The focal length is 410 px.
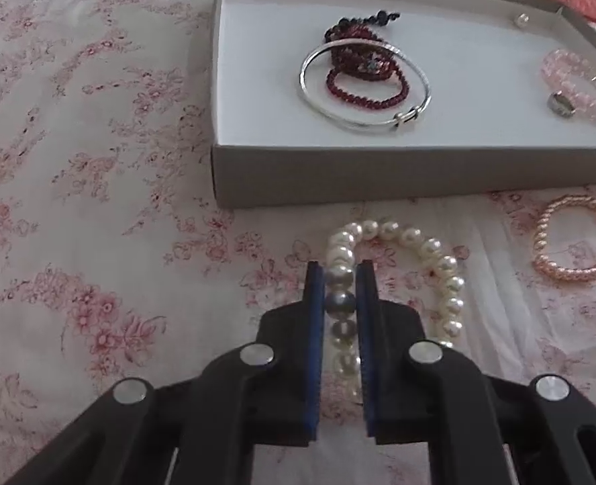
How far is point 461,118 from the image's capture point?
0.212m

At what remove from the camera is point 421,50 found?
246 millimetres

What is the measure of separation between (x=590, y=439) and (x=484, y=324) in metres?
0.101

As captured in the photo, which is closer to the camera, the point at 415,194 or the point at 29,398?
the point at 29,398

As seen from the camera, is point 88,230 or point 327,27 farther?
point 327,27

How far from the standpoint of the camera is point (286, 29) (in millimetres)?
241

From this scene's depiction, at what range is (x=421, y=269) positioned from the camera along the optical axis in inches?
6.23

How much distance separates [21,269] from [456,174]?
0.184m

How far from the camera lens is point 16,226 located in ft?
0.483

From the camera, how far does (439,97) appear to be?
0.219m

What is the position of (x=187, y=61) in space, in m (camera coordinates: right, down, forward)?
(-0.066, -0.101, 0.215)

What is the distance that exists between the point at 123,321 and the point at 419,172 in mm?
126

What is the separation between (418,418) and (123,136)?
0.174m

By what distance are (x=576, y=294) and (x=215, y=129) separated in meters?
0.170

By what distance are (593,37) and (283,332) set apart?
1.243ft

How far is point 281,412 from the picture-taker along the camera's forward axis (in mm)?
70

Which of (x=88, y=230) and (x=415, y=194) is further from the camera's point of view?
(x=415, y=194)

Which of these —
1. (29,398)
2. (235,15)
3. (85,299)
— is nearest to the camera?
(29,398)

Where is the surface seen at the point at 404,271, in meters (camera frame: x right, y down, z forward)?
(0.041, 0.012, 0.158)

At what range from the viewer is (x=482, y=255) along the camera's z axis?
0.540 ft

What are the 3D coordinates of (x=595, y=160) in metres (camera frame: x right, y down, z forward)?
(0.154, -0.037, 0.171)

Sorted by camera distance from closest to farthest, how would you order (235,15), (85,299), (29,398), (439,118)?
(29,398) → (85,299) → (439,118) → (235,15)

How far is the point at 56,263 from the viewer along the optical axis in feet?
0.467
